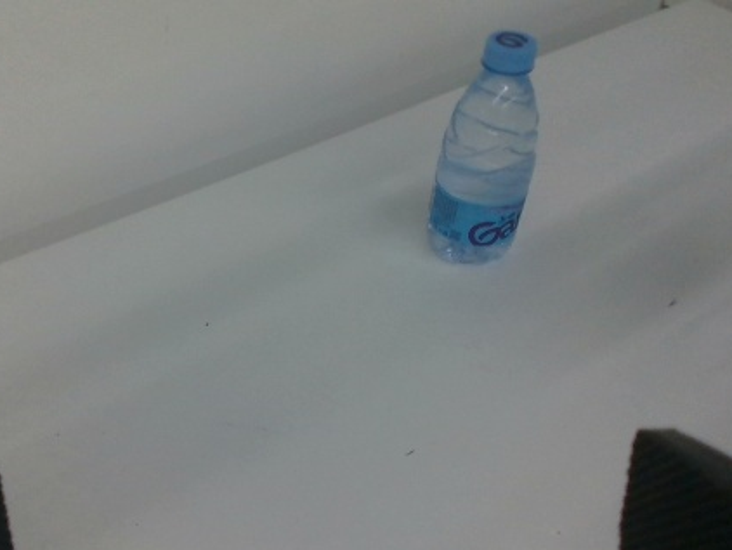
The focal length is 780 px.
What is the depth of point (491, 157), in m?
0.513
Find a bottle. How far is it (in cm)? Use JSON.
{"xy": [484, 165], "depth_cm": 51.8}
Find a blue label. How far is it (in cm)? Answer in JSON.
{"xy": [481, 226], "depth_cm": 55.2}
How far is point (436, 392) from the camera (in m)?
0.507
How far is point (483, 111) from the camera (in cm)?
50.0
